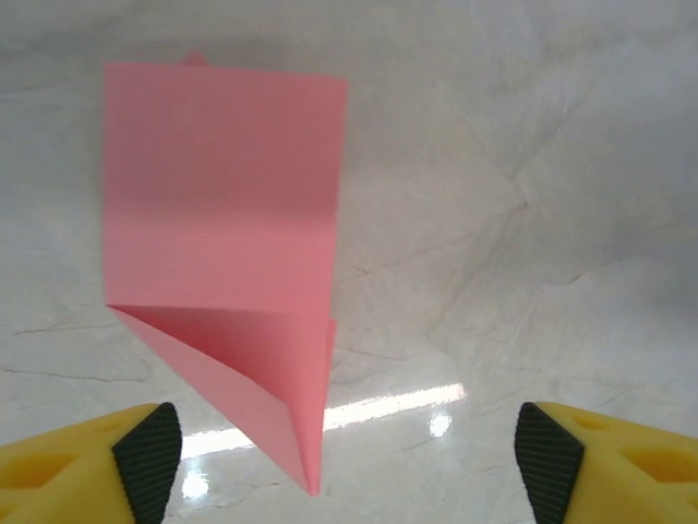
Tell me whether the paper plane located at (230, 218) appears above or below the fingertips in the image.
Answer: above
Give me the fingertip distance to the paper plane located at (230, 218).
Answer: 5.0in
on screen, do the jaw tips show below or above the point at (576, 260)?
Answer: below
